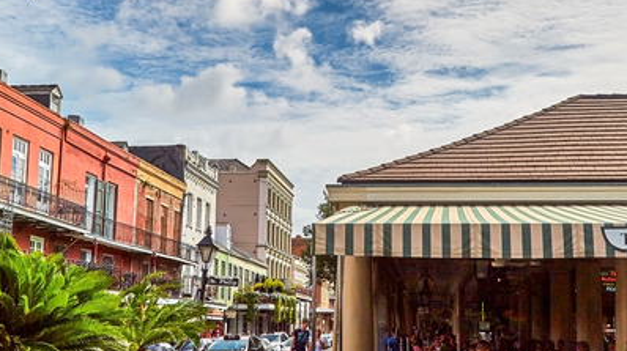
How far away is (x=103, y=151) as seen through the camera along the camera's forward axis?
109 ft

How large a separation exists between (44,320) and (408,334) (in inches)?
912

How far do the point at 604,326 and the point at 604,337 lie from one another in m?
0.91

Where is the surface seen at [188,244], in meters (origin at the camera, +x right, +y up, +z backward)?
(-6.64, -3.69, -42.50)

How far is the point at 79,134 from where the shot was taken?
3105cm

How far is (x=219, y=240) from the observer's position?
51.3m

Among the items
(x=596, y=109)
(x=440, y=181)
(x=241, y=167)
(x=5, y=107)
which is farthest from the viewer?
(x=241, y=167)

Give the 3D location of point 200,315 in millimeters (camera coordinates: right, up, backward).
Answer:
(-1590, -1986, -11286)

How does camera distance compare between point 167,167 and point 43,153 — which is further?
point 167,167

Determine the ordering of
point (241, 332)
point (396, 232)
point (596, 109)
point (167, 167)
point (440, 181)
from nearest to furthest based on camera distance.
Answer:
point (396, 232), point (440, 181), point (596, 109), point (167, 167), point (241, 332)

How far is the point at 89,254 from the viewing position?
31.3 m

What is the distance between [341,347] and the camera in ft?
44.1

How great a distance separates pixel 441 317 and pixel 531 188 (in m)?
17.9

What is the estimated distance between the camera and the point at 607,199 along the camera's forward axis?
13.5m

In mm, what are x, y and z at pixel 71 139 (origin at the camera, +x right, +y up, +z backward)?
(-9156, 1359, -30609)

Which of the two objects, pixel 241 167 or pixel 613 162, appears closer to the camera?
pixel 613 162

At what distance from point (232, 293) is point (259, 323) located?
30.9 feet

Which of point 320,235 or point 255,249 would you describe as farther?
point 255,249

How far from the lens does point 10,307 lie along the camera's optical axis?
6.96 m

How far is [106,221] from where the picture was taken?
32205mm

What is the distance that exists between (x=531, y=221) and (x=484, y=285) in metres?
11.9

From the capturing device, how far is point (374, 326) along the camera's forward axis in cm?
1415

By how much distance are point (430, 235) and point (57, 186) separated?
70.8 feet
